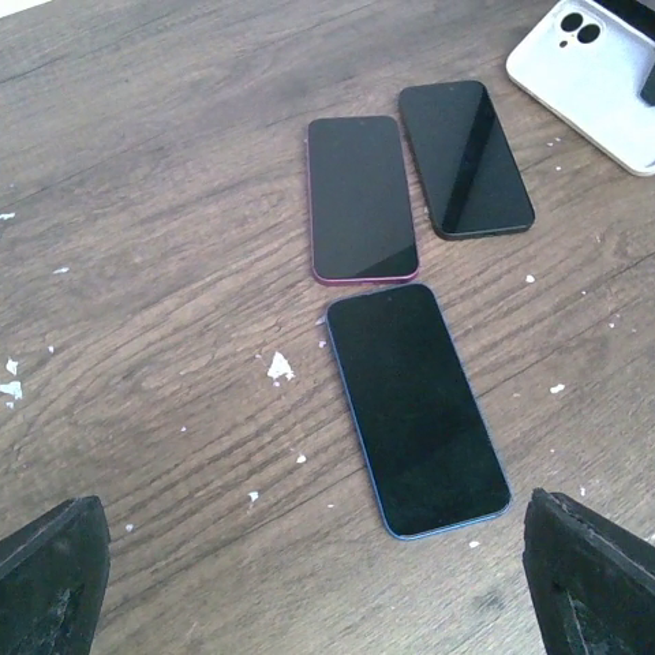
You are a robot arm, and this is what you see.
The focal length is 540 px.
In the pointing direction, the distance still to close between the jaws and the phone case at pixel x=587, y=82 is 38.4 centimetres.
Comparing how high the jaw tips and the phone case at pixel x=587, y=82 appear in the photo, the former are lower.
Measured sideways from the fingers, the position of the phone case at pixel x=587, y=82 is 21.3 centimetres right.
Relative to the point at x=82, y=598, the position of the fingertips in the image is higher.
